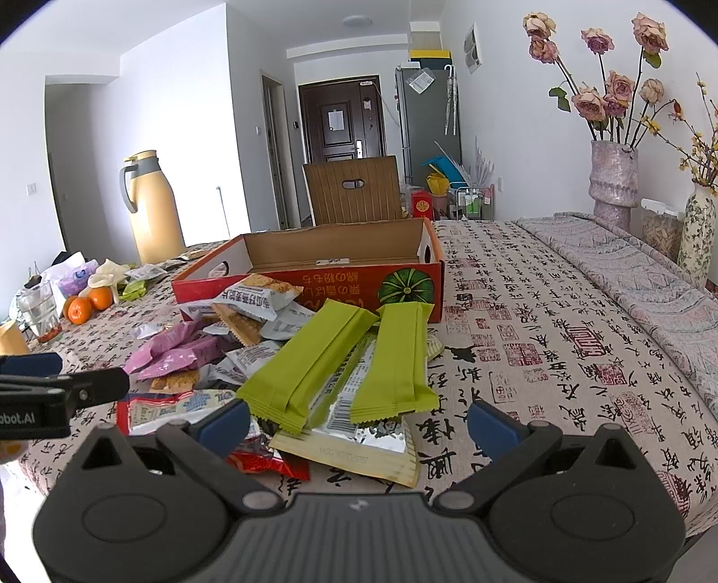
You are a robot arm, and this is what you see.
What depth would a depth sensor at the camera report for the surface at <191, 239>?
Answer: 2.929 metres
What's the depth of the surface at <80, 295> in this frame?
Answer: 0.489 metres
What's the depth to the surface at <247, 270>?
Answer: 0.572 metres
